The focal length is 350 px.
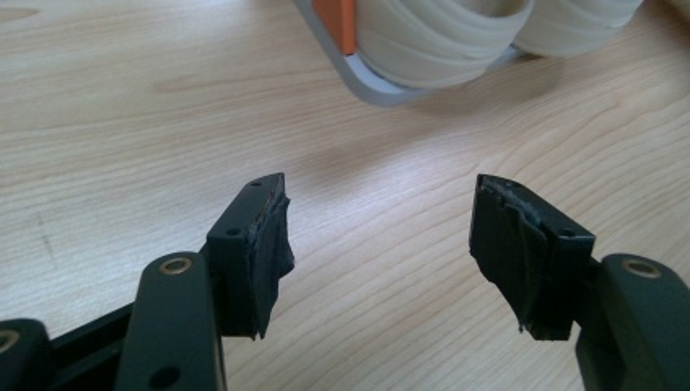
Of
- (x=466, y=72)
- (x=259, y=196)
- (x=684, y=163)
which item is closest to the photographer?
(x=259, y=196)

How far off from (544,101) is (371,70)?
0.134 meters

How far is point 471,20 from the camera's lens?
153 mm

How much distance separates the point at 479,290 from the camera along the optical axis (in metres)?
0.174

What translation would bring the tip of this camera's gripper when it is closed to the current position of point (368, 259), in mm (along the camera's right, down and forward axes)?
(1, 23, 51)

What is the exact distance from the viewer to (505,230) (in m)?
0.088

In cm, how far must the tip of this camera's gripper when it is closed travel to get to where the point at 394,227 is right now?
6.3

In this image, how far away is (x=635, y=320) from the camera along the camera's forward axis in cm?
5.5

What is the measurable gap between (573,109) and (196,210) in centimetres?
25.7

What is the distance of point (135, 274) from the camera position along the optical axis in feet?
0.438

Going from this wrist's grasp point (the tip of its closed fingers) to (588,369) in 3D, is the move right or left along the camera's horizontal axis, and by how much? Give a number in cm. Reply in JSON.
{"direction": "right", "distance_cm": 3.8}

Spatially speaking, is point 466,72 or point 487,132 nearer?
point 466,72

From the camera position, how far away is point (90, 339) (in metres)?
0.062

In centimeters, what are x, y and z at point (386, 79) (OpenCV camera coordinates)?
(2.3, -6.2, 18.9)

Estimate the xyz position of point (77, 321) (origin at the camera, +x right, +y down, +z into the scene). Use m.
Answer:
(-0.094, 0.045, 0.123)

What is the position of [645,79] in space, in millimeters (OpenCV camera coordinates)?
(253, -97, 292)

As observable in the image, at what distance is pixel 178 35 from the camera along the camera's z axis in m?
0.178

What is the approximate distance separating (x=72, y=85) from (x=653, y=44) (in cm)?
44.2

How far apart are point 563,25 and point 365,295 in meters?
0.197

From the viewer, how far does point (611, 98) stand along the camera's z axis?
268 mm

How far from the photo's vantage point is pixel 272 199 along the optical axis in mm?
91

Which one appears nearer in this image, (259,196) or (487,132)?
(259,196)

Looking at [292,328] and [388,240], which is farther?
[388,240]

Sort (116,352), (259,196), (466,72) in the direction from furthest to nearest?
(466,72), (259,196), (116,352)

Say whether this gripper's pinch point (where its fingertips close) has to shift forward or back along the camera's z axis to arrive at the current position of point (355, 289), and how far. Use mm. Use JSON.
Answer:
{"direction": "forward", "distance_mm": 44}

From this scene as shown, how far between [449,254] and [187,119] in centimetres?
14.2

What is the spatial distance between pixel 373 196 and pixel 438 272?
4.9 cm
